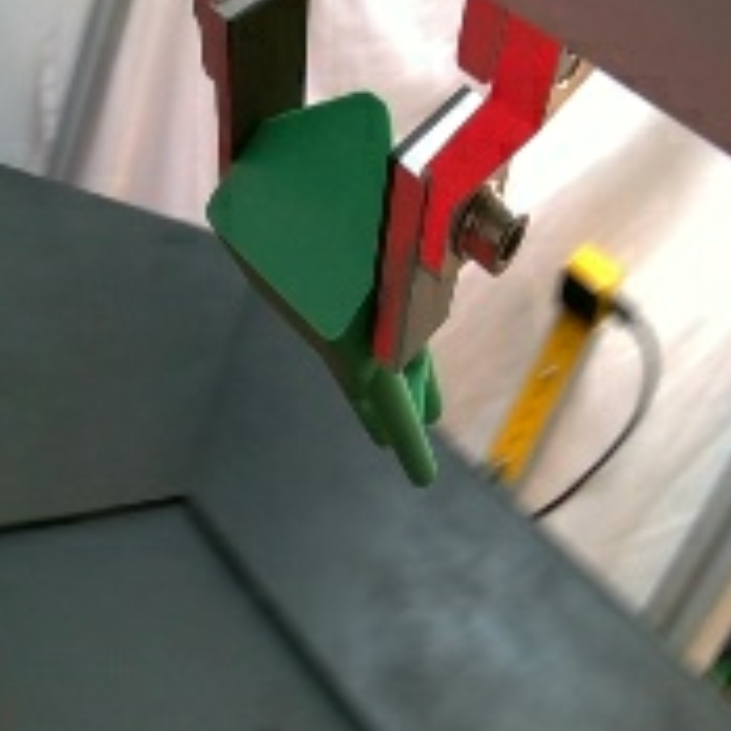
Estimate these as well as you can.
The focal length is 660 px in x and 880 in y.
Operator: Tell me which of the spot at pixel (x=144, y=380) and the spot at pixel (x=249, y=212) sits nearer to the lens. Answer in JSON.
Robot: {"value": "spot at pixel (x=249, y=212)"}
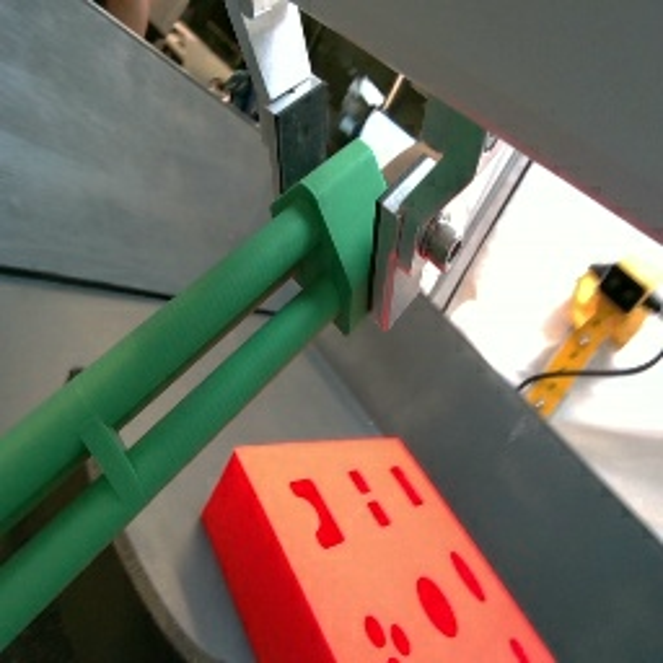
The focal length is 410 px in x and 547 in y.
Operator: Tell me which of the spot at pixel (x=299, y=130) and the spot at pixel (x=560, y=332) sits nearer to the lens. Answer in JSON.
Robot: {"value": "spot at pixel (x=299, y=130)"}
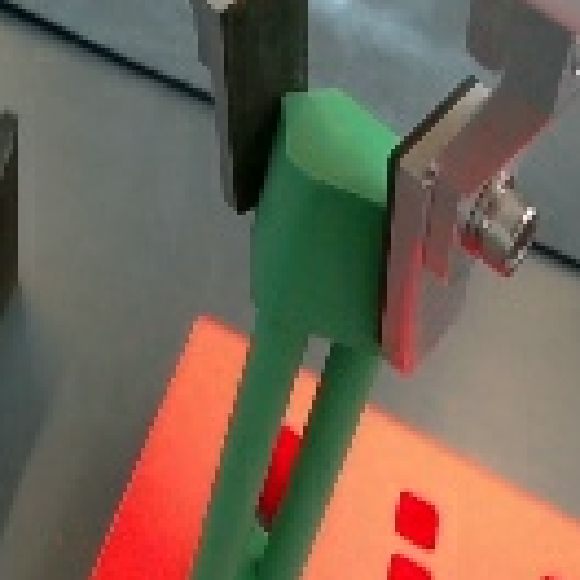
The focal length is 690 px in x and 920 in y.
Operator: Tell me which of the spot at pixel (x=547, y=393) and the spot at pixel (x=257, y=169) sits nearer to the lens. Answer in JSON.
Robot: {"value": "spot at pixel (x=257, y=169)"}
